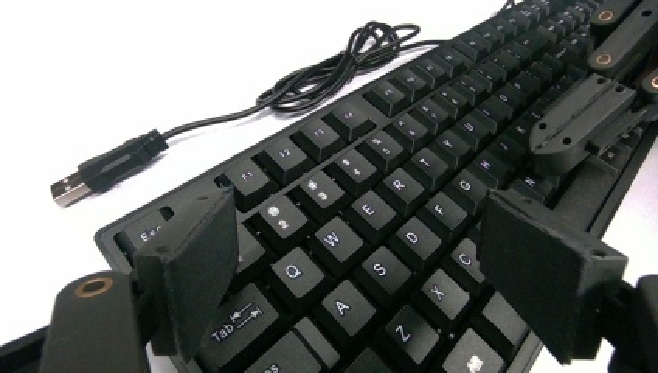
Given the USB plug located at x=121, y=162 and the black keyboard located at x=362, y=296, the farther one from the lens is the USB plug.
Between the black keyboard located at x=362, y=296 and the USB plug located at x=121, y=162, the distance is 0.11 m.
